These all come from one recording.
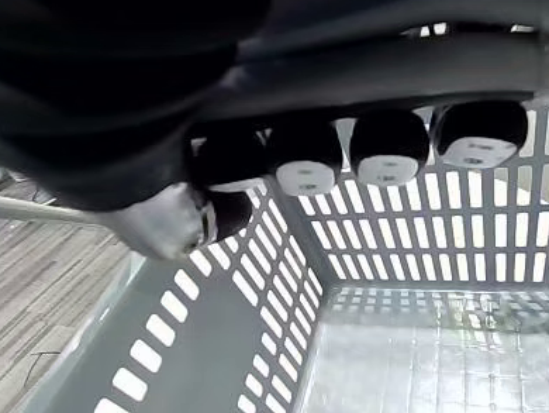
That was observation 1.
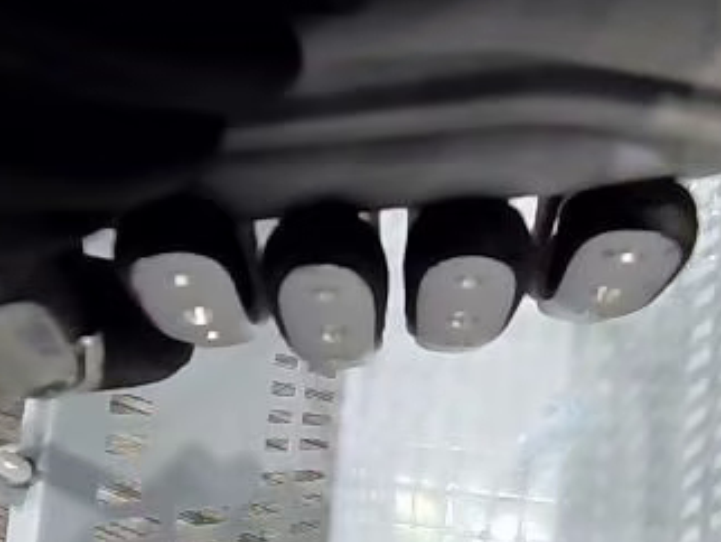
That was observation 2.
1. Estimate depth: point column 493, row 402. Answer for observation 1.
Along the camera's viewing axis, point column 493, row 402 is 28.7 centimeters out.
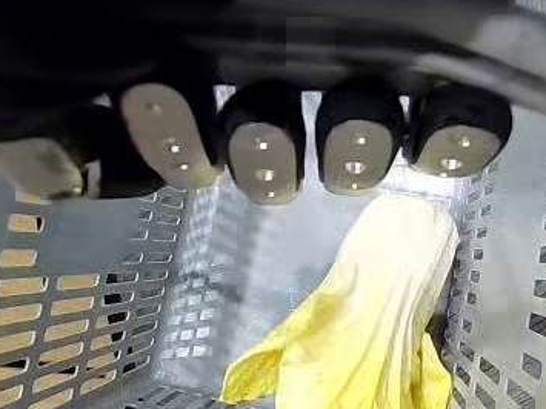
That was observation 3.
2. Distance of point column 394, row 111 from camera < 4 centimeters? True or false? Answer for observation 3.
False
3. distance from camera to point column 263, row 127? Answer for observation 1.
The image puts point column 263, row 127 at a depth of 9.1 centimeters.
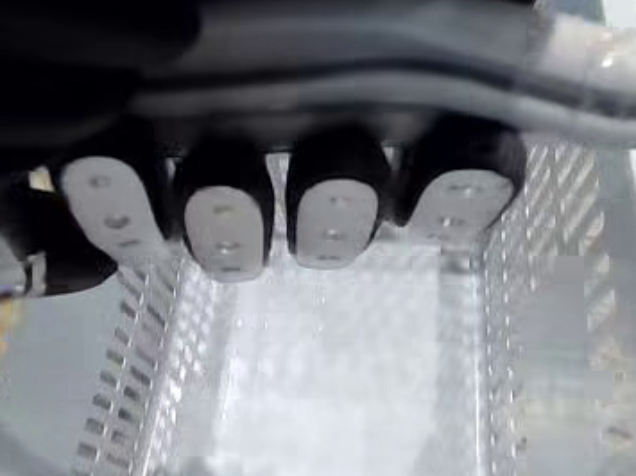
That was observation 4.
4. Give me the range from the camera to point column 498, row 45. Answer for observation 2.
Relative to the camera, point column 498, row 45 sits at a depth of 6.8 centimeters.
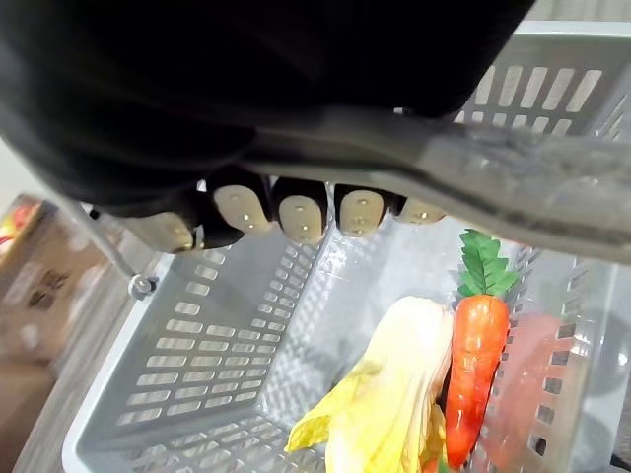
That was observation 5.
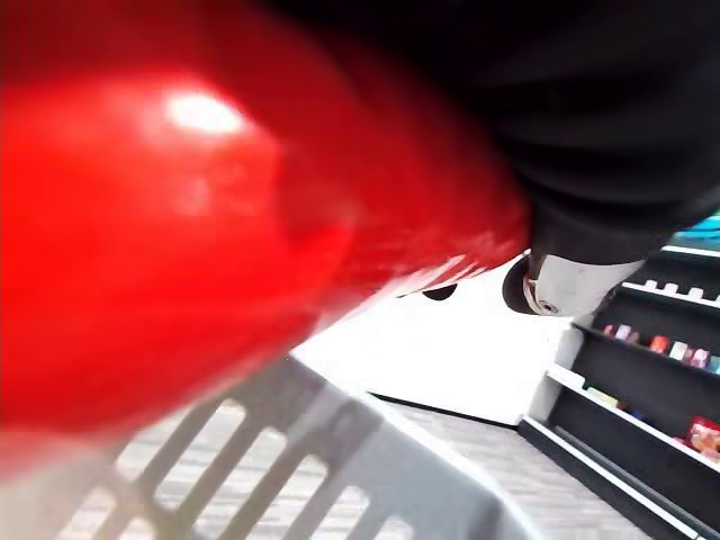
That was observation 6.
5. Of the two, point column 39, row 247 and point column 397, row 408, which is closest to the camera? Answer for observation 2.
Of point column 39, row 247 and point column 397, row 408, the lower depth value goes to point column 39, row 247.
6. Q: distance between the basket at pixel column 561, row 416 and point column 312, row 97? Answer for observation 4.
Measured point to point, the basket at pixel column 561, row 416 and point column 312, row 97 are 17.5 centimeters apart.
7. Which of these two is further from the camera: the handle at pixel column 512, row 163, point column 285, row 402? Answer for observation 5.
Of the handle at pixel column 512, row 163 and point column 285, row 402, the one farther from the camera is point column 285, row 402.
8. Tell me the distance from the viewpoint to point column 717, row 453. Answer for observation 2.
Point column 717, row 453 is at a depth of 31.6 centimeters.
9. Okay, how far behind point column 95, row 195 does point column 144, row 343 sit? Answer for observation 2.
Point column 144, row 343 is farther from the camera than point column 95, row 195 by 2.7 centimeters.
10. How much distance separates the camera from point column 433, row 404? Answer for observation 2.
In camera coordinates, point column 433, row 404 has a depth of 36.0 centimeters.
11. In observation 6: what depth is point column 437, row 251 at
The camera depth at point column 437, row 251 is 7.1 centimeters.
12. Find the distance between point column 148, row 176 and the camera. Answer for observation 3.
Looking through the camera, point column 148, row 176 is about 9.6 centimeters away.
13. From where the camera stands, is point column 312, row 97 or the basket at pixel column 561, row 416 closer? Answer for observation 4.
From the camera's viewpoint, the closer of point column 312, row 97 and the basket at pixel column 561, row 416 is point column 312, row 97.
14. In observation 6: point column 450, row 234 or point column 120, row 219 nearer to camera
Depth-wise, of point column 450, row 234 and point column 120, row 219, the nearer is point column 120, row 219.
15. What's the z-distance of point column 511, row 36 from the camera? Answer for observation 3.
Measured from the camera, point column 511, row 36 is 6.4 centimeters away.
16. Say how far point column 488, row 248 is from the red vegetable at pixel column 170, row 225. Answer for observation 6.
The real-world distance between point column 488, row 248 and the red vegetable at pixel column 170, row 225 is approximately 7.5 centimeters.
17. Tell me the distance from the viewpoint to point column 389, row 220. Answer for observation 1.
Point column 389, row 220 is at a depth of 31.7 centimeters.
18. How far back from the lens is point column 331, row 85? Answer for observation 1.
The camera is separated from point column 331, row 85 by 7.9 centimeters.
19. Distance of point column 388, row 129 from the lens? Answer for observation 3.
Point column 388, row 129 lies at roughly 7.9 centimeters from the camera.
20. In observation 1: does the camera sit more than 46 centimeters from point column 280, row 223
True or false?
False
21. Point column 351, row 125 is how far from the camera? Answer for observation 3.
Point column 351, row 125 lies at roughly 7.8 centimeters from the camera.
